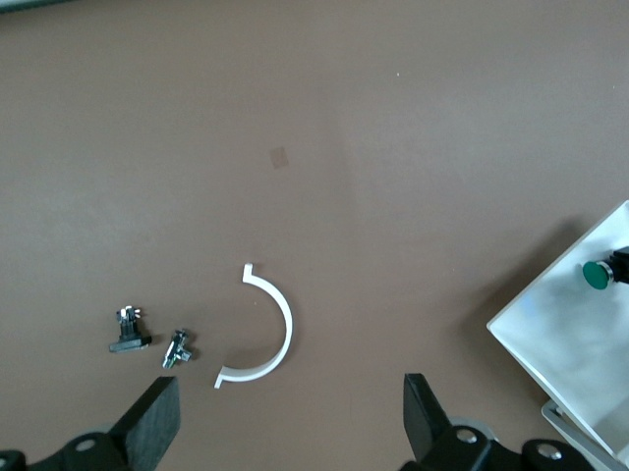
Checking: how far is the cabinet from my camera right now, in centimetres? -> There isn't a cabinet in this view.
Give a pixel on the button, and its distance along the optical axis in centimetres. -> (596, 275), 49.1 centimetres
